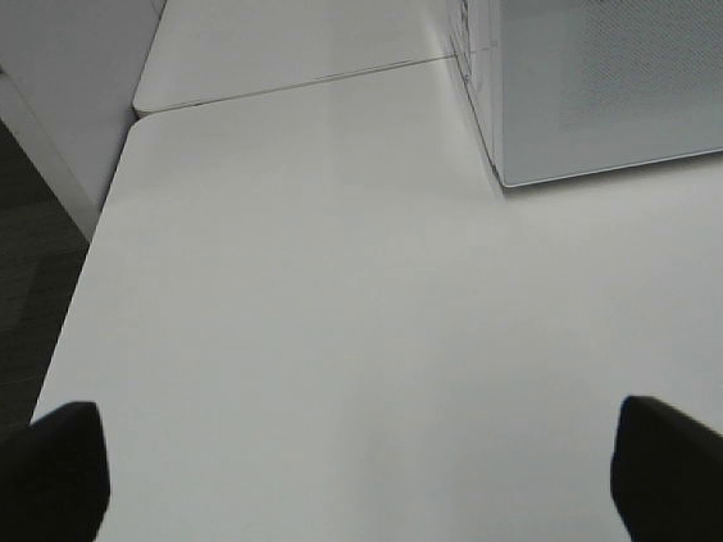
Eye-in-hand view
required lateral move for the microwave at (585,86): right
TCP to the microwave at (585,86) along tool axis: 35.0 centimetres
